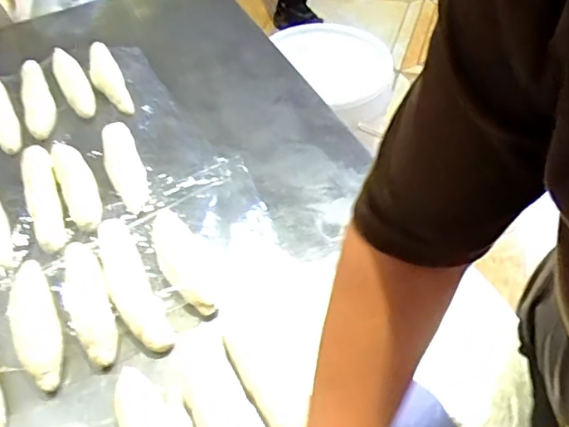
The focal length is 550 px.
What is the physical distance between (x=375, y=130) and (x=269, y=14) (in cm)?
109.8

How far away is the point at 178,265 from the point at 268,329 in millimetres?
112

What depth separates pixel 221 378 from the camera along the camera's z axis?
503 mm

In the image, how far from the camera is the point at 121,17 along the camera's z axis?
0.971 m

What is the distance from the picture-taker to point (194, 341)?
1.723ft

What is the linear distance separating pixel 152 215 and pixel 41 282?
0.419 ft

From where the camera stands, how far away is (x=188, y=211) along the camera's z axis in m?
0.602

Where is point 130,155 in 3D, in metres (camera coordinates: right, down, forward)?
(-0.188, -0.070, 0.673)

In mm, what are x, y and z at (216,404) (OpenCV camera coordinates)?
(-60, 167, 484)

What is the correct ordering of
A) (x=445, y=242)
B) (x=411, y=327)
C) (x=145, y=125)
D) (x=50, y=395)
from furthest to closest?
1. (x=145, y=125)
2. (x=50, y=395)
3. (x=411, y=327)
4. (x=445, y=242)

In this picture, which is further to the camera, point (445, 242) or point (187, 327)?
point (187, 327)

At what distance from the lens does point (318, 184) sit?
2.117 ft

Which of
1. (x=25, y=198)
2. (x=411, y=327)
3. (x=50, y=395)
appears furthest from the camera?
(x=25, y=198)

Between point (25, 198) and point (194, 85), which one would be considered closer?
point (25, 198)

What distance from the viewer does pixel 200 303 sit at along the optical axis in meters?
0.535

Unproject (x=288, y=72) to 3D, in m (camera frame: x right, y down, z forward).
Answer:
(0.005, -0.196, 0.767)

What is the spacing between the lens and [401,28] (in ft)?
7.168

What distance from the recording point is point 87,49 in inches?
31.46

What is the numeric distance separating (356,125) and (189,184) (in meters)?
0.739

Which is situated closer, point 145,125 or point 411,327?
point 411,327

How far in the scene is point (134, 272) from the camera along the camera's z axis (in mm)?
544

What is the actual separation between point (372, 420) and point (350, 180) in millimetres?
345

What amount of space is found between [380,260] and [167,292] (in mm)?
258
